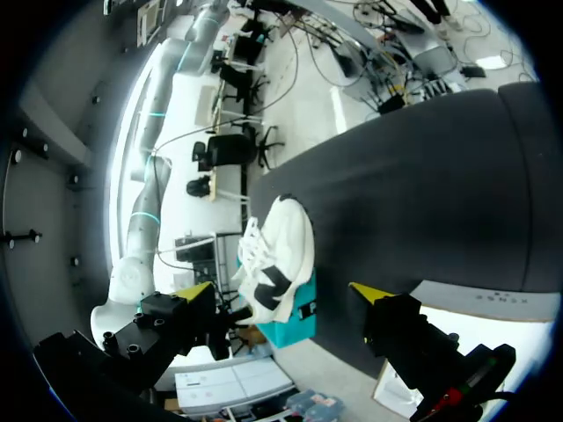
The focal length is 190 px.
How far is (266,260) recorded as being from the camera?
0.990 ft

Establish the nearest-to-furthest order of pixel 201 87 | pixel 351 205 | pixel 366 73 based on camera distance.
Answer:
1. pixel 351 205
2. pixel 366 73
3. pixel 201 87

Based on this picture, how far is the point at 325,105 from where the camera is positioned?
61.07 inches

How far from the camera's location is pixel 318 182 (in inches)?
22.34

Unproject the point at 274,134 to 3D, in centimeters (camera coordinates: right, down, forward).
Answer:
(-11.7, -117.8, 247.7)

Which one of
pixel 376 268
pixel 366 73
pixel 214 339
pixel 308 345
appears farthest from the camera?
pixel 308 345

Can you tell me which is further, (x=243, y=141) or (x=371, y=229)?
(x=243, y=141)

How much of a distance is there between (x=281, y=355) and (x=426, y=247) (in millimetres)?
3132

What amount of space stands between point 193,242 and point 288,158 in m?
1.843

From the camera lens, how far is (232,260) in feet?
10.854

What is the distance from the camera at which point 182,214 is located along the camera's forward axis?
2887 millimetres

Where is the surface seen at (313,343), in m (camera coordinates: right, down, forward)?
(0.357, 1.487, 1.786)

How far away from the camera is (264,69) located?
2.832 m

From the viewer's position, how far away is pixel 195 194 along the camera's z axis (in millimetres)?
2963

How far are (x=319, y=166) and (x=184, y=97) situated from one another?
3.832 meters

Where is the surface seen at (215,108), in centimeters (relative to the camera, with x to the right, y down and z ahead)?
(-129.1, -204.9, 293.4)

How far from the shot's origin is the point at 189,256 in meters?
2.521

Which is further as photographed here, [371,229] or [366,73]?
[366,73]

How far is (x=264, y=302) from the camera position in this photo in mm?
319

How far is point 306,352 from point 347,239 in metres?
2.202

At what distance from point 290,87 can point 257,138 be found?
1111mm

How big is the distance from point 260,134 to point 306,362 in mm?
3511
